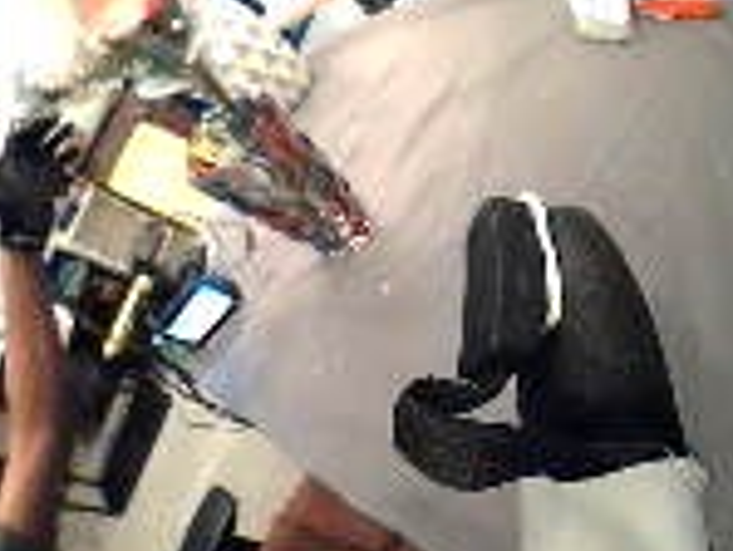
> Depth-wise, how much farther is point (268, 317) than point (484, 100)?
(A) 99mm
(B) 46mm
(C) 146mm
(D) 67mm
A
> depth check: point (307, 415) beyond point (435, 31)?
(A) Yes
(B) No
B
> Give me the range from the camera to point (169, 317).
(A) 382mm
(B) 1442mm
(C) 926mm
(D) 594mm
D
